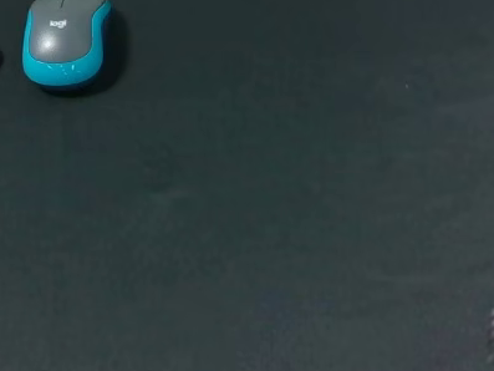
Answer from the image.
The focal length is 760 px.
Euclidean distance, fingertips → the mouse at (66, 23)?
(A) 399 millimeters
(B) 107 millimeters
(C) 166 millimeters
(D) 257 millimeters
(A)
